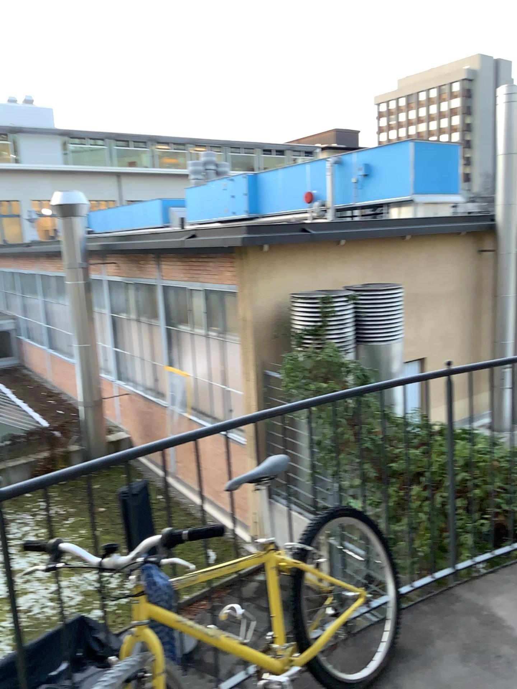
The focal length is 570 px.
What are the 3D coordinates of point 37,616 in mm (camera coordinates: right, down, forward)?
(-597, 760, 1551)

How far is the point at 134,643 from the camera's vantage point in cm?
152

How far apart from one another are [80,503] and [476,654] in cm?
164

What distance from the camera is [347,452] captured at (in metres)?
2.32

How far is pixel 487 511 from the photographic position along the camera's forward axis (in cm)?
279

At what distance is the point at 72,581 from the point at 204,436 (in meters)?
0.59

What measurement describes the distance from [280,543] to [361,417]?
0.64 m

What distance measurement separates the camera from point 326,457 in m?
2.26

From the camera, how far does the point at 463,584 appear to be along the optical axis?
263 cm

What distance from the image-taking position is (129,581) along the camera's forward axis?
5.76ft

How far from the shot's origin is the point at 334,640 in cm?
222

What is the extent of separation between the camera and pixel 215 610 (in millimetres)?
1909

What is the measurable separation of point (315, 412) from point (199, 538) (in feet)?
2.93

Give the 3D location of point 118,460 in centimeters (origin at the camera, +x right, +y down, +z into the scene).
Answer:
(-43, 38, 175)

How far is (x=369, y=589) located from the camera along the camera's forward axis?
7.18 feet

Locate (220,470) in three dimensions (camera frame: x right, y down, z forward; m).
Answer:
(-0.13, 0.46, 1.96)

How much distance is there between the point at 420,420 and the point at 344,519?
58 centimetres
